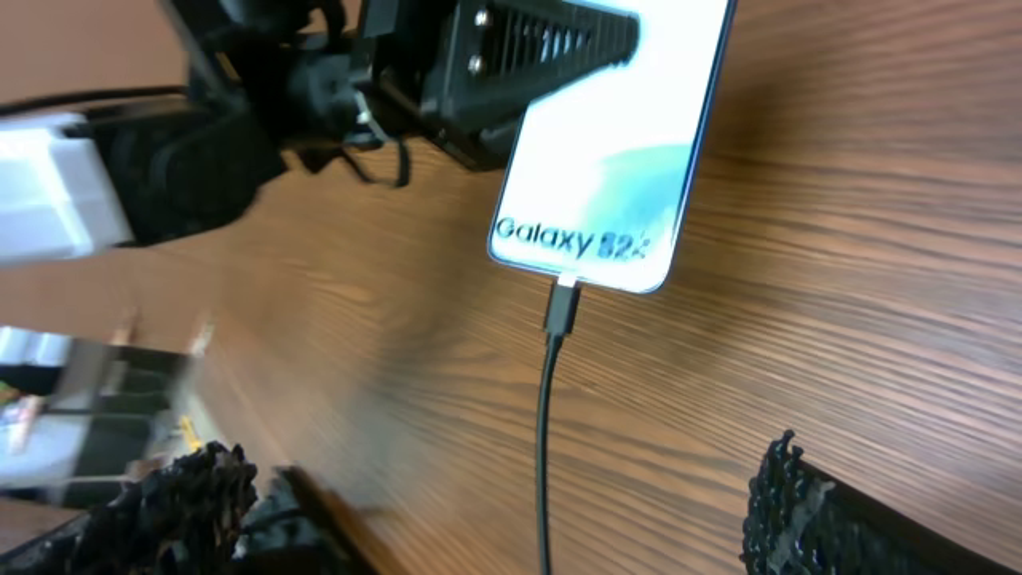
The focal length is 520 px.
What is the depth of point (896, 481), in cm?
21.4
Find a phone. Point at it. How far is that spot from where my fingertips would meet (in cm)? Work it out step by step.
Where the fingertips would meet: at (505, 475), depth ≈ 9.5 cm
Phone: at (601, 170), depth ≈ 19.9 cm
Ahead = object depth − fingertip depth = 19.9 − 9.5 = 10.4 cm
Right of the fingertips ≈ 3.7 cm
Down from the fingertips ≈ -7.9 cm
Straight-line distance = √(ahead² + right² + down²) = √(10.4² + 3.7² + (-7.9)²) = 13.6 cm
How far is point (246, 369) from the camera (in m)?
0.72
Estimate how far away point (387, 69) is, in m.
0.21
